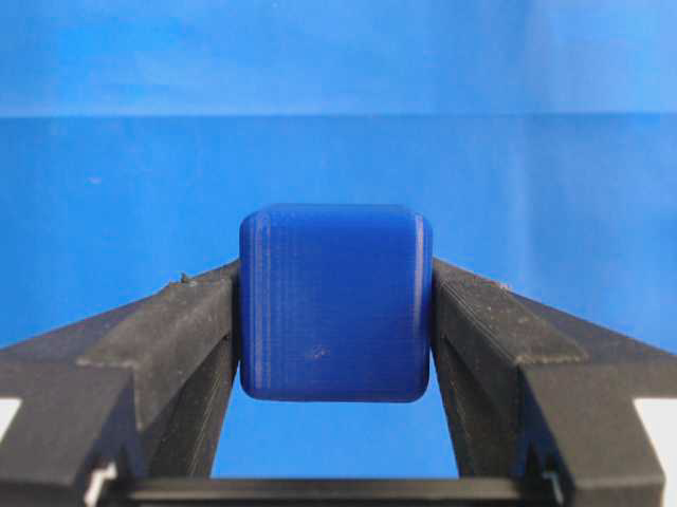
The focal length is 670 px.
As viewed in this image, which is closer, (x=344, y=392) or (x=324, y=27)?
(x=344, y=392)

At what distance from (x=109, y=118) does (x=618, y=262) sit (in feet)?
1.03

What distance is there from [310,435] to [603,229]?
0.700 ft

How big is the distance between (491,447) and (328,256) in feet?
0.15

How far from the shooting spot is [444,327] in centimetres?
13.5

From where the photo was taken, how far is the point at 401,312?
0.14m

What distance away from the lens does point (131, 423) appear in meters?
0.09

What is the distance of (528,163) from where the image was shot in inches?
15.73

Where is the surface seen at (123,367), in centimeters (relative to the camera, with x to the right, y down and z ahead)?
(-2.8, 1.6, 9.3)

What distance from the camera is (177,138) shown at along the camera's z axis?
397 millimetres

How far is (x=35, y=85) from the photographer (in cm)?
39.7

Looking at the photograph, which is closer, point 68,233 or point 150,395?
point 150,395

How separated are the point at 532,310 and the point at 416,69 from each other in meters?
0.30

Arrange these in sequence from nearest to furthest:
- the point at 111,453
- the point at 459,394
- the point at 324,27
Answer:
the point at 111,453 < the point at 459,394 < the point at 324,27

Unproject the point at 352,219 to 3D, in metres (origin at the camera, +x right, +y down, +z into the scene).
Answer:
(0.005, -0.006, 0.135)

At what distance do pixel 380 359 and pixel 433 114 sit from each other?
11.28 inches

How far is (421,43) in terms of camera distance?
397 millimetres

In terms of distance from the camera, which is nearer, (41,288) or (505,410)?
(505,410)

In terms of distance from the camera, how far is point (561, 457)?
0.08 metres

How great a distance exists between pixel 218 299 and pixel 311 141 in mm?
278

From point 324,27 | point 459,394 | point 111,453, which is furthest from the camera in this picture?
point 324,27

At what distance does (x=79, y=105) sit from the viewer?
39.7 centimetres

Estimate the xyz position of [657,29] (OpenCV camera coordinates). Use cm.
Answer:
(19.7, -13.1, 39.8)
